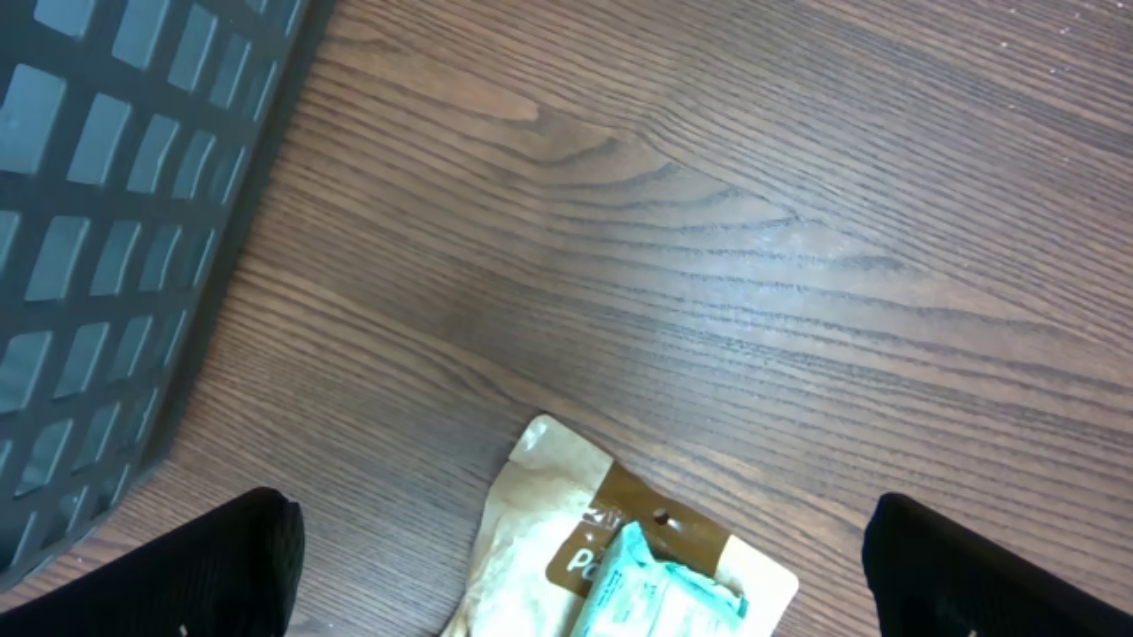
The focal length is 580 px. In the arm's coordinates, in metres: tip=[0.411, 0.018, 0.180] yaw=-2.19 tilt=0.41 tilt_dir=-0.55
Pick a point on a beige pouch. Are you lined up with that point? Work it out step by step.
Beige pouch: pixel (599, 544)
Going straight down, the gripper lands at: (579, 373)
Gap right in the picture ≈ 0.010 m
Gap up in the picture ≈ -0.075 m
Picture right, in the arm's axes = (cos(yaw), sin(yaw)) = (cos(-2.19), sin(-2.19)) = (-0.580, -0.814)
Picture up, in the arm's axes = (-sin(yaw), cos(yaw)) = (0.814, -0.580)
Move = gap right · picture right + gap up · picture up = 0.010 · (-0.580, -0.814) + (-0.075) · (0.814, -0.580) = (-0.067, 0.035) m
New position = tip + move = (0.411, 0.018) + (-0.067, 0.035) = (0.344, 0.053) m
Distance to move = √((-0.067)² + 0.035²) = 0.076 m
Lined up (within 0.02 m)? 0.076 ≥ 0.02, so no
